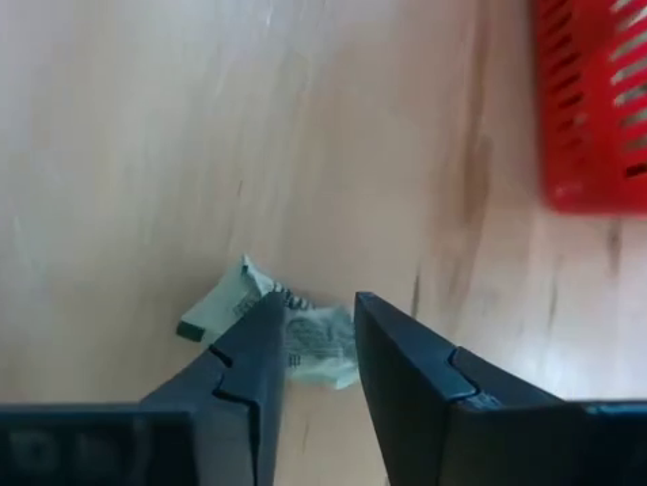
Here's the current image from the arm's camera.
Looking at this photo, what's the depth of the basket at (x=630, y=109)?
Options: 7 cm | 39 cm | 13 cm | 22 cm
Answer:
13 cm
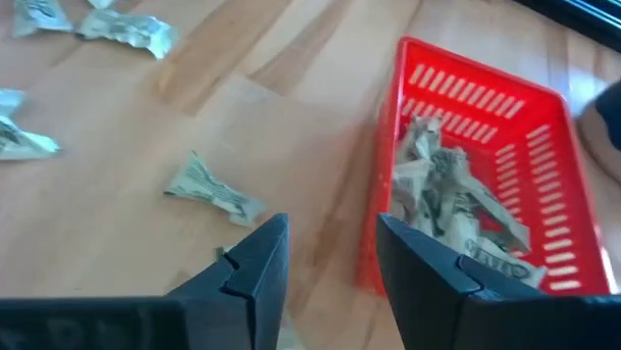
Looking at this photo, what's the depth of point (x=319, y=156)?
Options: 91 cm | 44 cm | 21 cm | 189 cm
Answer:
21 cm
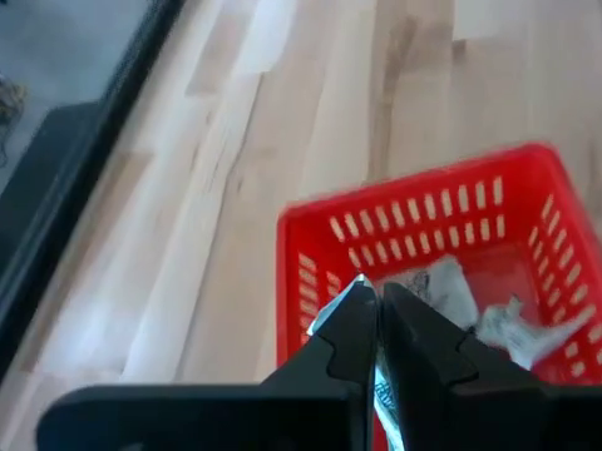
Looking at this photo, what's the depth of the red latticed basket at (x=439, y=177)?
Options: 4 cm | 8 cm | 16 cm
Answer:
16 cm
